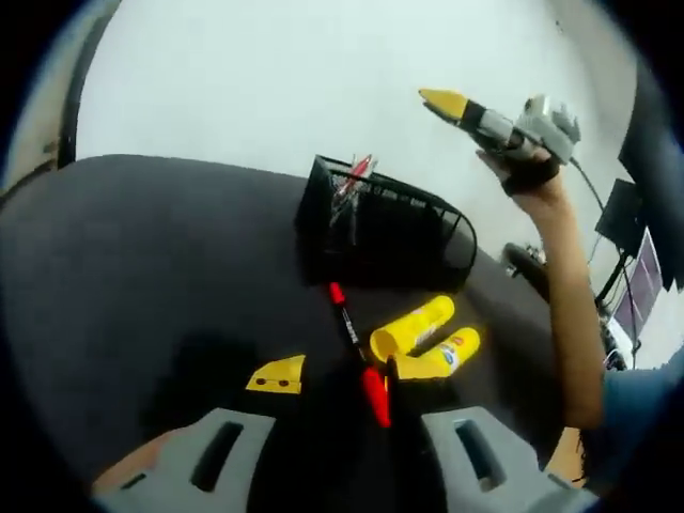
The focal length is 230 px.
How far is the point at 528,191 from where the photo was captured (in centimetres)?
18.7

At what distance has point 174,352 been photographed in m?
0.10

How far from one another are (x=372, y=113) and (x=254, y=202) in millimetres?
389

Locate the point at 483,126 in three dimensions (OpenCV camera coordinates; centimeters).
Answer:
(13.0, -12.3, 15.9)

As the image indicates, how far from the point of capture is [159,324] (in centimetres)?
11.3

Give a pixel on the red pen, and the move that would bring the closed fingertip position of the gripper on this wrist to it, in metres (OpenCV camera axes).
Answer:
[358, 347], offset (0.011, 0.017, 0.034)

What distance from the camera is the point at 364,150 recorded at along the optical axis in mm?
552

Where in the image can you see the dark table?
[128,267]

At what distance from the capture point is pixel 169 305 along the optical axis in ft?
0.42

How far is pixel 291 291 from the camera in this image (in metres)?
0.20

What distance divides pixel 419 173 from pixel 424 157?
0.06m

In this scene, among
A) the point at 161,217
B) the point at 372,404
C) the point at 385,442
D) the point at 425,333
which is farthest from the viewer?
the point at 161,217

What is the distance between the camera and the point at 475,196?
76.8 cm

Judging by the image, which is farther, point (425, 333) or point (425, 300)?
point (425, 300)

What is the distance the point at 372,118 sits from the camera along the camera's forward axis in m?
0.50

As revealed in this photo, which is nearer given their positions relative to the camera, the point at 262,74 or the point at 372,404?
the point at 372,404

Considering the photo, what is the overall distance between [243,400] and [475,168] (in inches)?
34.84

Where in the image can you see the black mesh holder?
(390,230)

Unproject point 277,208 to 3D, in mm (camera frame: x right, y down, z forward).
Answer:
(-106, -73, 329)

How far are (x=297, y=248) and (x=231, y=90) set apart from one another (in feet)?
1.40
